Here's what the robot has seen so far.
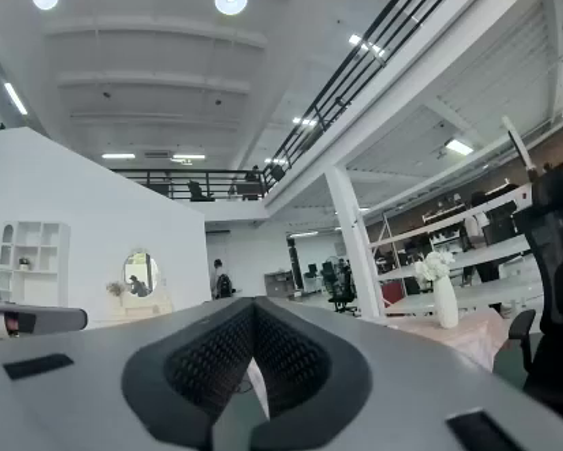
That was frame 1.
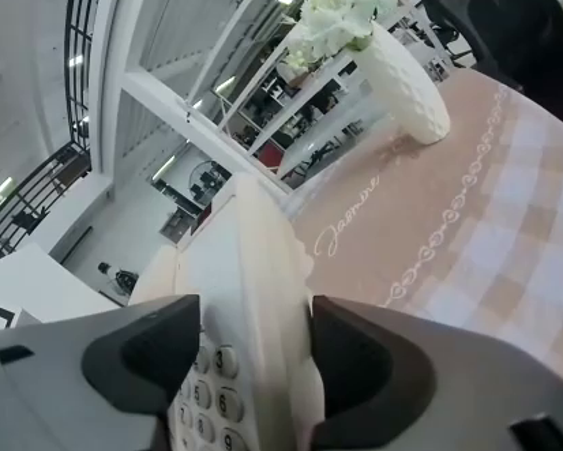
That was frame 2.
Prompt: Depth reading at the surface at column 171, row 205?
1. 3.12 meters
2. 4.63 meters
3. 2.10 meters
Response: 2. 4.63 meters

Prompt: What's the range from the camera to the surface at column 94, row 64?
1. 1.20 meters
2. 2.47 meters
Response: 1. 1.20 meters

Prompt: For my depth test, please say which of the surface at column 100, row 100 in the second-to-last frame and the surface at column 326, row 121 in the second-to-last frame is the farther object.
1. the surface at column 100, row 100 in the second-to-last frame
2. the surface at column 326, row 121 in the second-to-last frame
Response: 1. the surface at column 100, row 100 in the second-to-last frame

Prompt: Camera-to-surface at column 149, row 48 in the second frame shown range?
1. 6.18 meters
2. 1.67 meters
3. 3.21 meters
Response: 2. 1.67 meters

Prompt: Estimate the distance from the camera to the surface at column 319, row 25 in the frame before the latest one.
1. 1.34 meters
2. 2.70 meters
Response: 2. 2.70 meters

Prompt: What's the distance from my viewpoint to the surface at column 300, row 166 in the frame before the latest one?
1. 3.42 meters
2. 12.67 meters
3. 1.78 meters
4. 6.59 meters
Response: 1. 3.42 meters

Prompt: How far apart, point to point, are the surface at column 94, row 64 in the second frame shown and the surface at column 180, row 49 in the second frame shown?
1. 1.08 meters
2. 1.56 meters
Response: 2. 1.56 meters

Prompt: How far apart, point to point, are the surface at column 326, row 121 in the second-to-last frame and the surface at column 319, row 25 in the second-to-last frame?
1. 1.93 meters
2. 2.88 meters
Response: 1. 1.93 meters

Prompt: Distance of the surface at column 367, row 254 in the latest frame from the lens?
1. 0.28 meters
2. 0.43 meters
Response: 1. 0.28 meters

